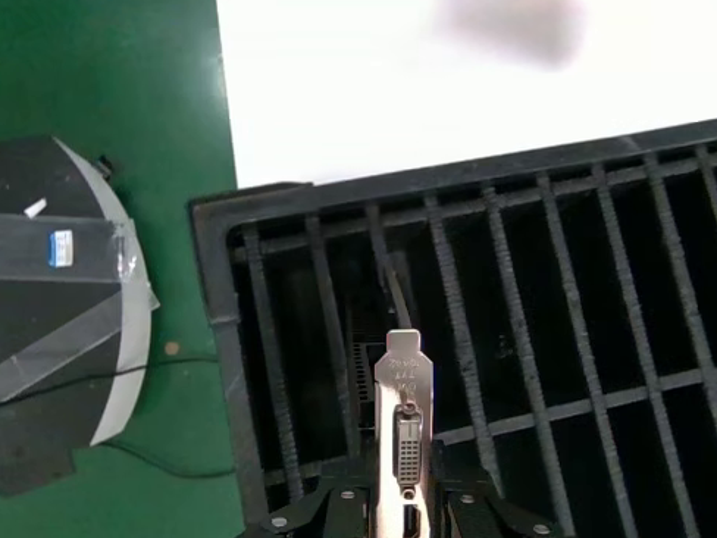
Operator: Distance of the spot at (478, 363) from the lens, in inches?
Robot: 16.0 inches
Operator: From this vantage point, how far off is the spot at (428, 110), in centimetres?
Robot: 51.3 centimetres
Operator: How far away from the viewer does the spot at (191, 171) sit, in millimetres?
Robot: 1147 millimetres
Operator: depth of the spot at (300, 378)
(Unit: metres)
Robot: 0.411 metres
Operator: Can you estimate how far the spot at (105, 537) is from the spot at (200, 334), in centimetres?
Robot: 40.5 centimetres
